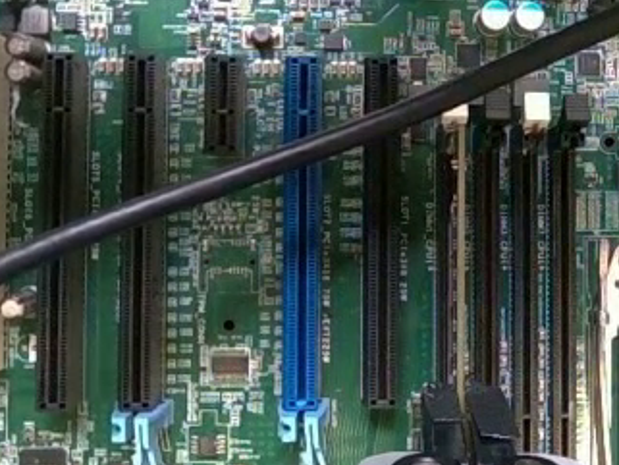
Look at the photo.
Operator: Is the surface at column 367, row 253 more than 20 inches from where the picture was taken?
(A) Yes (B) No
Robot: (B) No
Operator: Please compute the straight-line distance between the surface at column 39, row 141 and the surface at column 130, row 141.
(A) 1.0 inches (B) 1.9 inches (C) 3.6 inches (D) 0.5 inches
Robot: (A) 1.0 inches
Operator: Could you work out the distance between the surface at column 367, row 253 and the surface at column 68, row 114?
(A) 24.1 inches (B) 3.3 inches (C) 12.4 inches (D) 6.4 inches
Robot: (B) 3.3 inches
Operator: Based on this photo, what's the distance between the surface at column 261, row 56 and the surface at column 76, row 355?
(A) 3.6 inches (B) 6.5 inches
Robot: (A) 3.6 inches
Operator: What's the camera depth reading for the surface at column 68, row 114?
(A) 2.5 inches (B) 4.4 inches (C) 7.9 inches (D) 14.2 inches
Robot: (C) 7.9 inches
